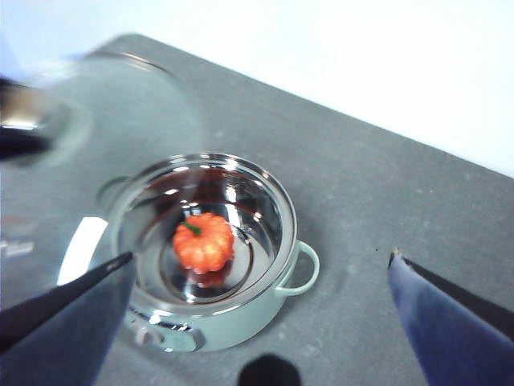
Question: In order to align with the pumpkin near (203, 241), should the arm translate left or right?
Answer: Left, I think.

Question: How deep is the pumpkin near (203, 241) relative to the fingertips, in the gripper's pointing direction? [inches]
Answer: 11.5 inches forward.

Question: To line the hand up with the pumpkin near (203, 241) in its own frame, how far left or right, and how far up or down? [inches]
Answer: Move the gripper 3.0 inches left and 6.1 inches down.

